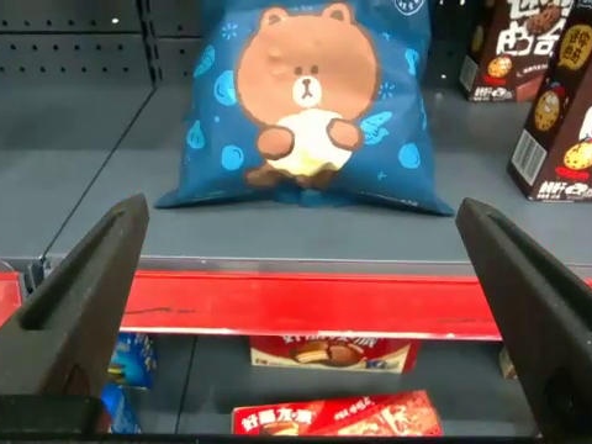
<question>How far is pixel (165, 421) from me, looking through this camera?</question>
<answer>592mm</answer>
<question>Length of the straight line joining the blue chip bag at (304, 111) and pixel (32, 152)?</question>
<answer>266mm</answer>
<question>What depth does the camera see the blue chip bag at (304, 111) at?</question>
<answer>248mm</answer>
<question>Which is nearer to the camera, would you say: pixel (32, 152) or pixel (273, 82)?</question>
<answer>pixel (273, 82)</answer>
